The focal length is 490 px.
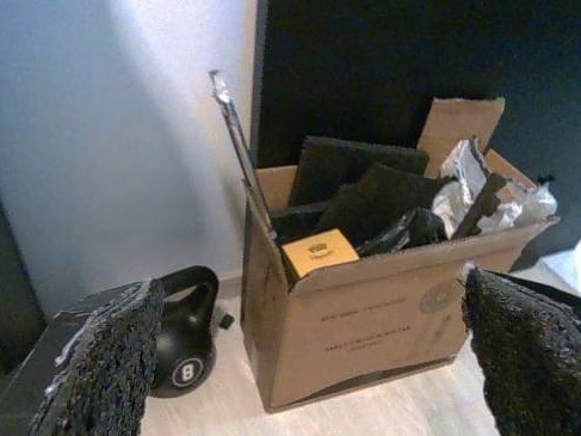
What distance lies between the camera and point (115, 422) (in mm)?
77

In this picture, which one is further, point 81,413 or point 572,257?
point 572,257

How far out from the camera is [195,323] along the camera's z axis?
824 mm

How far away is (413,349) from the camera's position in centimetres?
87.6

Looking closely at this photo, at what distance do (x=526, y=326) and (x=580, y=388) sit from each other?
16 mm

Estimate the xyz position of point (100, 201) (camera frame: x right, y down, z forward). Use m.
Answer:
(-0.309, -0.027, 0.781)

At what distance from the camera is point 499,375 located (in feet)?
0.295

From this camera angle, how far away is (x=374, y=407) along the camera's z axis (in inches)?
34.63

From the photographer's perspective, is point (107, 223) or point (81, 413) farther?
point (107, 223)

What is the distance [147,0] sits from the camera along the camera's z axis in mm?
623

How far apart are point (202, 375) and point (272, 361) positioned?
0.161 m

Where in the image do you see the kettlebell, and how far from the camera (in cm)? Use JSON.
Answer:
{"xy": [180, 347], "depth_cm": 79.9}

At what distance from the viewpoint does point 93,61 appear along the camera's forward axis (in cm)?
64.2

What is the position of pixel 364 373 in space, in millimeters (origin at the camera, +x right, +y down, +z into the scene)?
(133, 279, 869)

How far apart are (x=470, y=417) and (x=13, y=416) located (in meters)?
0.974

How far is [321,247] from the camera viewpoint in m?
0.692

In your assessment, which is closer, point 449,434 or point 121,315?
point 121,315

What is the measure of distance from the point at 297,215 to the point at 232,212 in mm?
207
